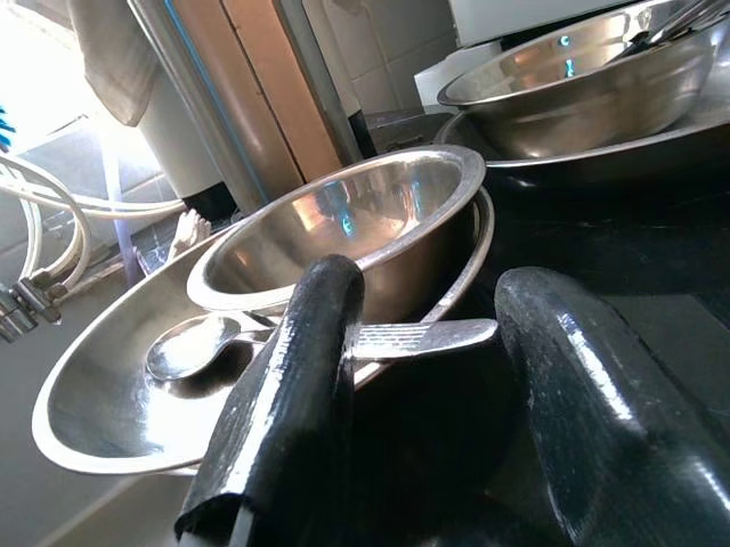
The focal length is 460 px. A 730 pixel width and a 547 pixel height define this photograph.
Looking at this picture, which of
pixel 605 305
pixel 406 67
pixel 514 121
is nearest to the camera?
pixel 605 305

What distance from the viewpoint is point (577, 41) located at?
0.273m

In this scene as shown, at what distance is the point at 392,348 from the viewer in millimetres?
104

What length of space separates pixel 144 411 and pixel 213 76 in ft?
0.755

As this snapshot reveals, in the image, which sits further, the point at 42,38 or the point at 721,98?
the point at 42,38

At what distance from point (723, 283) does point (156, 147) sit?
1.343 feet

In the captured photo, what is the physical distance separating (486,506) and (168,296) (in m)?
0.195

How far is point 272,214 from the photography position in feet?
0.723

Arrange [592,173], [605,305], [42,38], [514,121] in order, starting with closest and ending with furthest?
1. [605,305]
2. [592,173]
3. [514,121]
4. [42,38]

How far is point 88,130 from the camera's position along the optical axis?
0.472 meters

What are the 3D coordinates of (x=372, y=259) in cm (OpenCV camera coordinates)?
(0.2, -0.3, 13.5)

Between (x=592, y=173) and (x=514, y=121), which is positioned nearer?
(x=592, y=173)

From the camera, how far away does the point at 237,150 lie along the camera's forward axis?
1.103 feet

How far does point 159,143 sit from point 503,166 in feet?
1.053

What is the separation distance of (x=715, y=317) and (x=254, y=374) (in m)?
0.131

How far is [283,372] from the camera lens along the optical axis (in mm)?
62

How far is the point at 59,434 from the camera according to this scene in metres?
0.139

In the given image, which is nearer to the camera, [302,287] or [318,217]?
[302,287]

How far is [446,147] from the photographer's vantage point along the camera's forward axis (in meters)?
0.197

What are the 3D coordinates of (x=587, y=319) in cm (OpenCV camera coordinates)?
(3.3, 0.8, 6.8)

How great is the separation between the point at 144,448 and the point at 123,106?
310 millimetres

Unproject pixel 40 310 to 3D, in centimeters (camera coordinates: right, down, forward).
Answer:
(-24.0, 3.1, 33.4)

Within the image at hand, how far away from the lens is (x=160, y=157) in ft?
1.338
